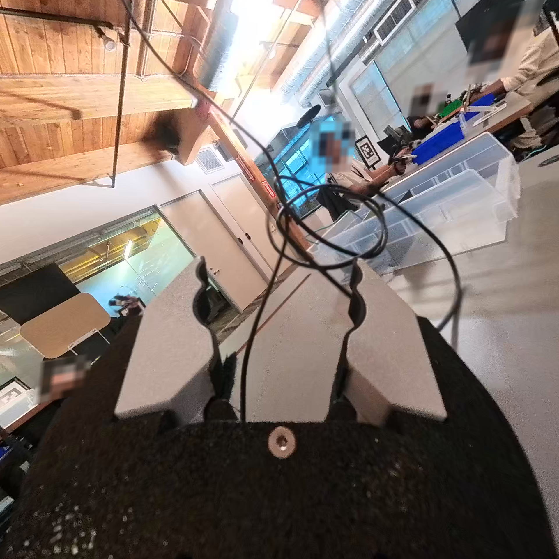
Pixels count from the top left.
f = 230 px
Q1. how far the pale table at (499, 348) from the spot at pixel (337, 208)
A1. 2.02 metres

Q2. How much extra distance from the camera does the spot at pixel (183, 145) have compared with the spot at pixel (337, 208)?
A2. 2.15 metres

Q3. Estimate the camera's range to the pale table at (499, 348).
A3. 0.18 metres

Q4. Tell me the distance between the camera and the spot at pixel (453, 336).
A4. 0.22 metres

